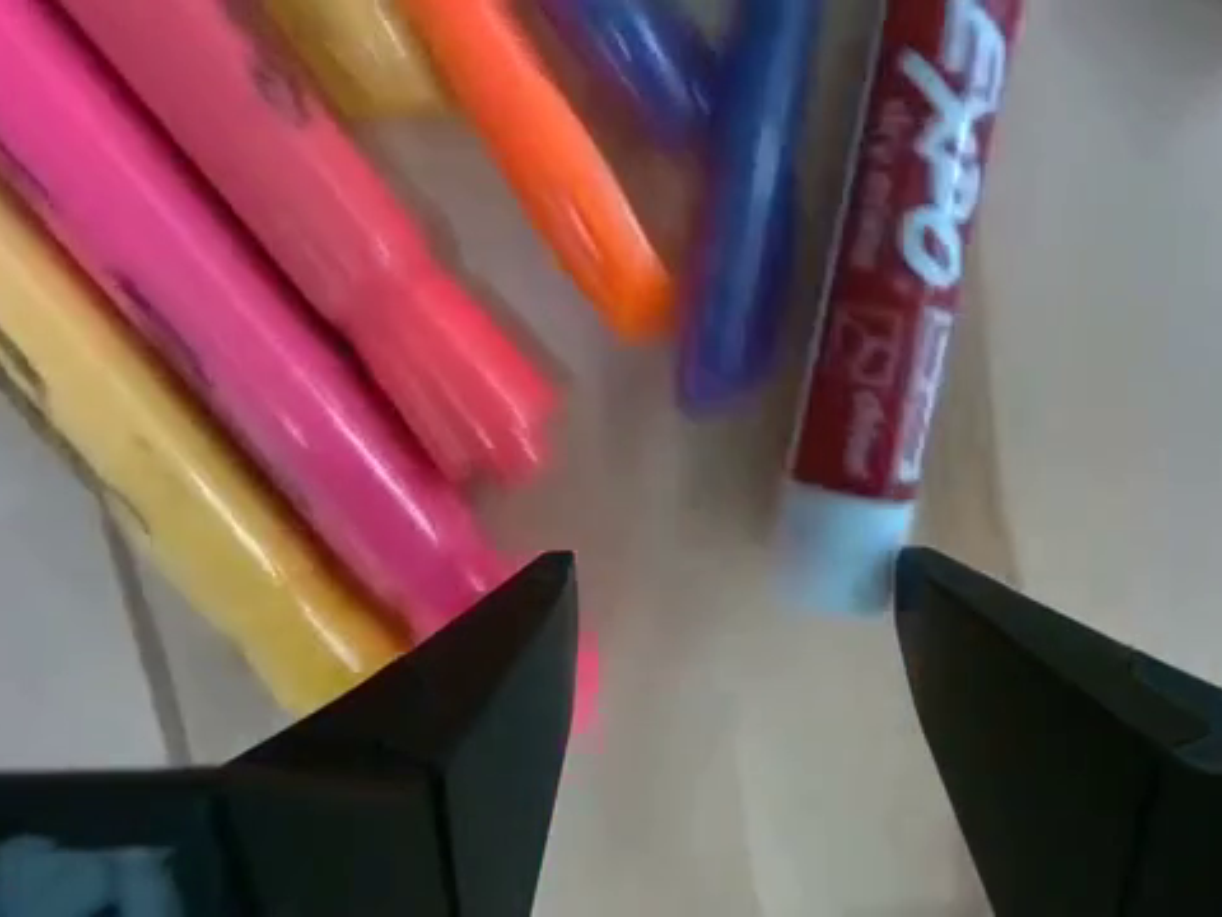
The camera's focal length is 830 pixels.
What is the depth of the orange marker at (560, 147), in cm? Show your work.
Real size ≈ 1.2 cm
Edge pixels: (509, 180), (589, 130)
Apparent size = sqrt((589 - 509)^2 + (180 - 130)^2) = 94 px
Depth = focal length * real size / apparent size = 830 * 1.2 / 94 = 10.6 cm
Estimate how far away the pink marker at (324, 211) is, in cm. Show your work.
Real size ≈ 1.6 cm
Edge pixels: (271, 255), (374, 171)
Apparent size = sqrt((374 - 271)^2 + (255 - 171)^2) = 133 px
Depth = focal length * real size / apparent size = 830 * 1.6 / 133 = 10.0 cm
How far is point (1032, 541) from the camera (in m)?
0.12
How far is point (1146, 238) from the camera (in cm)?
11.6
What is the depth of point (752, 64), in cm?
10.5
